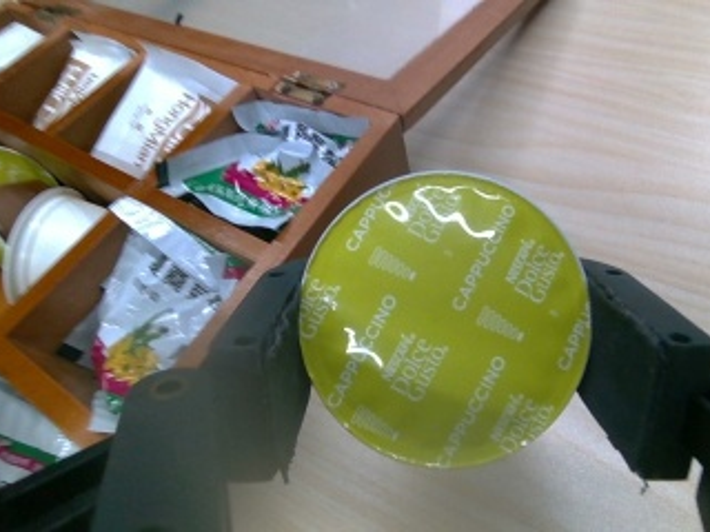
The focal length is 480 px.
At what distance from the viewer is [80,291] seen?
0.167 meters

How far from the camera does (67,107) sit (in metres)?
0.242

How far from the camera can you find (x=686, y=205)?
7.02 inches

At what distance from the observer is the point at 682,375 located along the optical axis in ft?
0.214

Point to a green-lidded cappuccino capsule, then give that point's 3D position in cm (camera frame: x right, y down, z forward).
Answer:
(444, 320), at (1.6, 0.9, 8.3)

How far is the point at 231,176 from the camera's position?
17.2 cm

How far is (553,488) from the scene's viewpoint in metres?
0.141

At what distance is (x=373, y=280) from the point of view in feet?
0.278

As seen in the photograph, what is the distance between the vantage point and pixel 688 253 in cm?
16.8

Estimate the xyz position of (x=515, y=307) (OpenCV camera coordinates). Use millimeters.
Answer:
(28, 7, 82)

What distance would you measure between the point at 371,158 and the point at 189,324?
78mm

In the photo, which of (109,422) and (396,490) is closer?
(109,422)

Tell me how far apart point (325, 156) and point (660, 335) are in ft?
0.427

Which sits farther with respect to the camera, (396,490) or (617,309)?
(396,490)

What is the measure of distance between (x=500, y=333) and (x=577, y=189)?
0.139 m

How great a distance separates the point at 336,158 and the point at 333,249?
0.307 feet

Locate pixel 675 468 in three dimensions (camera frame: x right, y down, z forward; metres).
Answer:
(0.050, 0.032, 0.070)

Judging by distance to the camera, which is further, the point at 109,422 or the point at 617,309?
the point at 109,422
